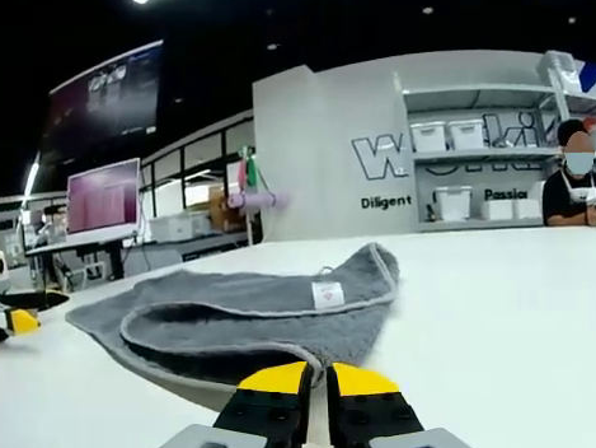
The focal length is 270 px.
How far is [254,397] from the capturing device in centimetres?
7.7

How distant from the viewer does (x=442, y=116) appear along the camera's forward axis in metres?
2.29

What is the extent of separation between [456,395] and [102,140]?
1.02 m

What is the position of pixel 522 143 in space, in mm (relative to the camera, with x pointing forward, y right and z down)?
(1960, 2274, -890)

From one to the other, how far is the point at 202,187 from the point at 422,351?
15.152 feet

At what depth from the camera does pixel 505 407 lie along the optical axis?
0.09 metres

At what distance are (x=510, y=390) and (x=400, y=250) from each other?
22.33 inches

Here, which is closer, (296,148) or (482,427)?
(482,427)

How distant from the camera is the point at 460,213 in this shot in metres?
1.95

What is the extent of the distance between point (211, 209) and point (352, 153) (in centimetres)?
170.0

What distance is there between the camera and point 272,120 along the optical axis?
294.9cm

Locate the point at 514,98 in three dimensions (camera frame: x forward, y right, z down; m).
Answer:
(1.727, 1.996, -1.243)

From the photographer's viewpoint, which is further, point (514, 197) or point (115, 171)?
point (514, 197)

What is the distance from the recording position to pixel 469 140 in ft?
5.71

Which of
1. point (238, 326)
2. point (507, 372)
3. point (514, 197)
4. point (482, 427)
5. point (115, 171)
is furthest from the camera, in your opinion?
point (514, 197)

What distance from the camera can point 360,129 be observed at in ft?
8.99

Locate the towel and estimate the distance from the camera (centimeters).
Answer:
(240, 321), 26.3 centimeters

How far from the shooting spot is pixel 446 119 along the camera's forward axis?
7.471 ft
